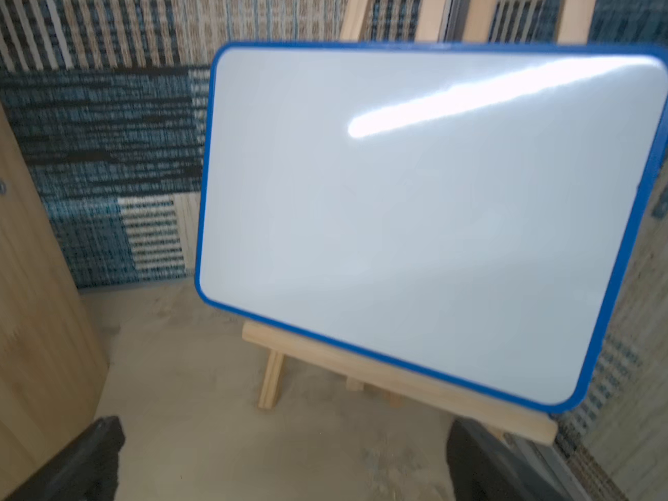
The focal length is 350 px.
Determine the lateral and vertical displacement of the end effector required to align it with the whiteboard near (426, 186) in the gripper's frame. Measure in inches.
3.7 in to the right and 0.6 in up
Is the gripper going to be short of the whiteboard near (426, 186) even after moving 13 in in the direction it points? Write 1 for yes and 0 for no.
0
